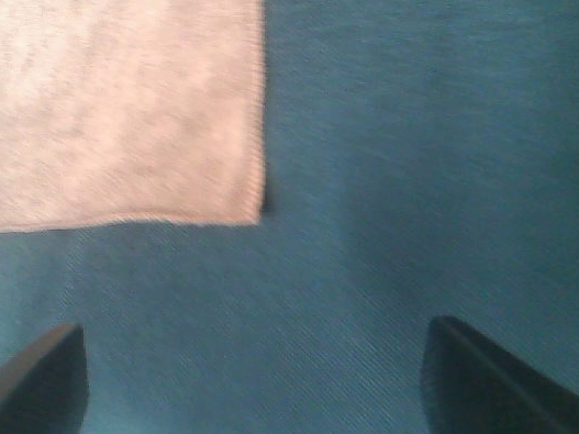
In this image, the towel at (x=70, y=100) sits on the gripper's left.
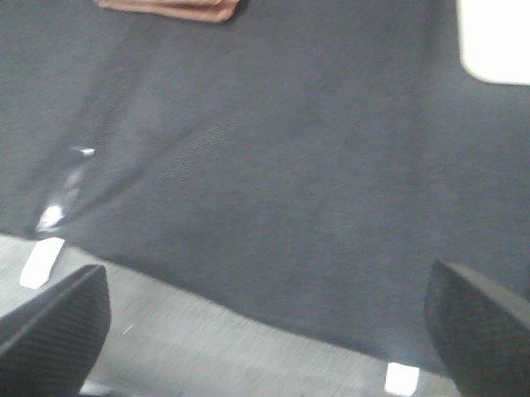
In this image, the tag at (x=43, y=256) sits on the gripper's left.
